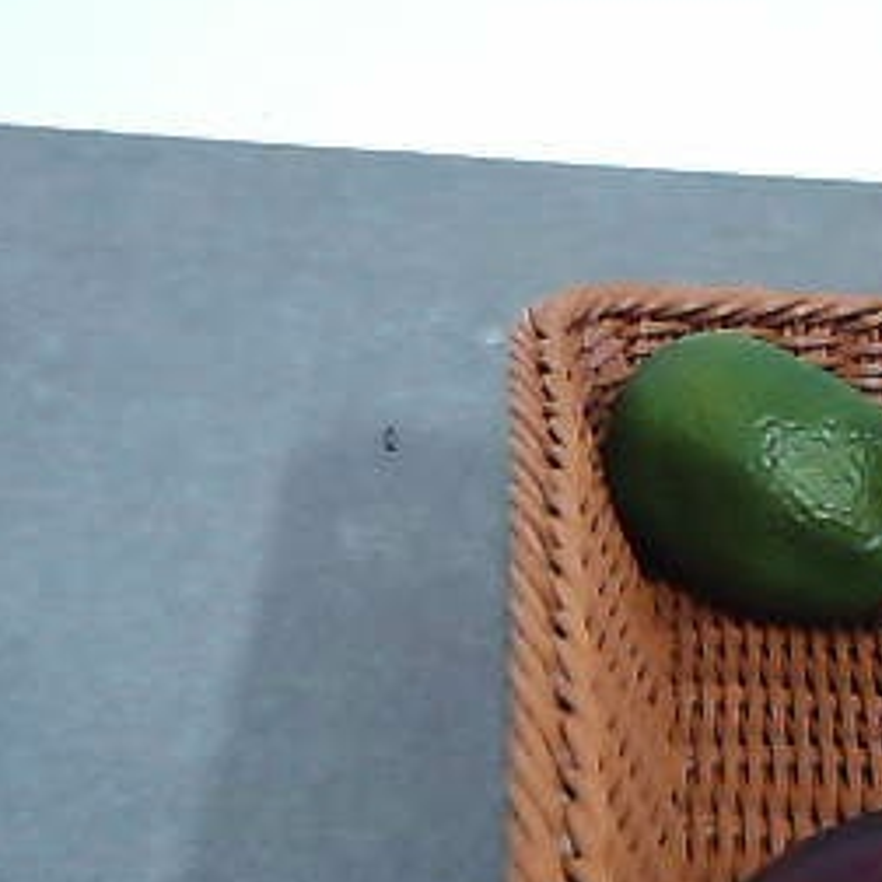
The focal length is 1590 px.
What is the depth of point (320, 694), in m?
0.357
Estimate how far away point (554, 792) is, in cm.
23.0
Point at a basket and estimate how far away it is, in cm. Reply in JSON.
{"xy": [687, 733], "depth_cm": 33.6}
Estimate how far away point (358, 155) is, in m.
0.694
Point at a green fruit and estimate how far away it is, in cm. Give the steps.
Position in the image: (757, 470)
Endpoints: (717, 598), (828, 376)
Size in the image = sqrt((828 - 717)^2 + (598 - 376)^2) = 248 px
Physical size: about 5.6 cm
Depth = focal length * physical size / size in the image = 1590 * 5.6 / 248 = 35.9 cm
